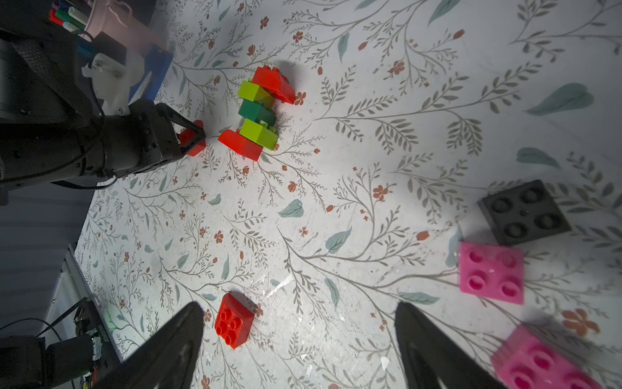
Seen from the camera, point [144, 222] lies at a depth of 0.401 m.
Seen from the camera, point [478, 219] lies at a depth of 0.164 m.
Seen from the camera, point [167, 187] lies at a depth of 0.380 m.
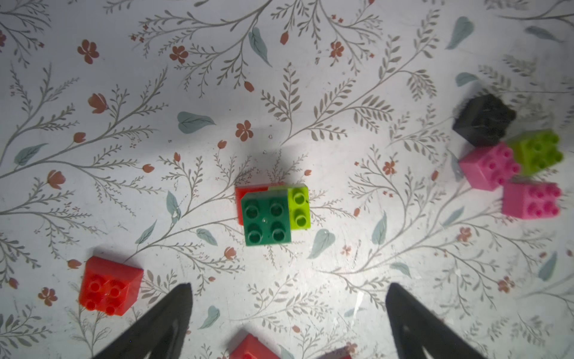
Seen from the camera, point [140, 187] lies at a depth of 0.185 m.
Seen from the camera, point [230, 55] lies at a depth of 0.178 m.
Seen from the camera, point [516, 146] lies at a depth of 0.193 m.
